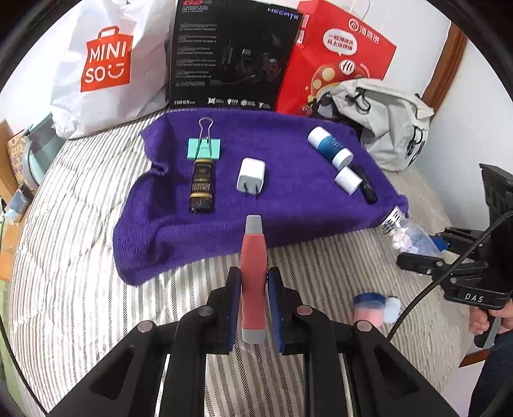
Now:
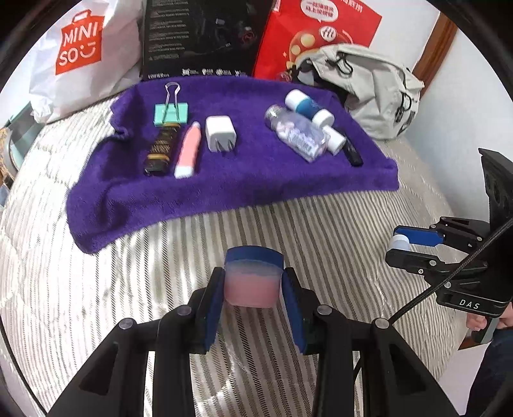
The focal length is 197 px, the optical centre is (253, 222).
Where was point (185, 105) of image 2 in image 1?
[217, 141]
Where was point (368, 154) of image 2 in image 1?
[383, 192]
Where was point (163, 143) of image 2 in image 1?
[202, 181]
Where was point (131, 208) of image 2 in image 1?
[177, 246]
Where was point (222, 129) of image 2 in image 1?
[254, 173]
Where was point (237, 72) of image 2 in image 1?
[261, 104]
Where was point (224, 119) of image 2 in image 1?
[259, 163]
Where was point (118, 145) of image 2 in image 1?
[157, 180]
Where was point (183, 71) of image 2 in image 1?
[209, 100]
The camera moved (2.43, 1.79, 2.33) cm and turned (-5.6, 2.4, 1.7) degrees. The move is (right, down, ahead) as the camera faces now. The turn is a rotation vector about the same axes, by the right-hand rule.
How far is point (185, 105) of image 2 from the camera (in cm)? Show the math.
Same point in image 1: (217, 141)
Lens distortion: too large to triangulate
Estimated depth ≈ 19.9 cm
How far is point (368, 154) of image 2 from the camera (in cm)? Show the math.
Same point in image 1: (383, 192)
Lens distortion: too large to triangulate
Estimated depth ≈ 24.0 cm
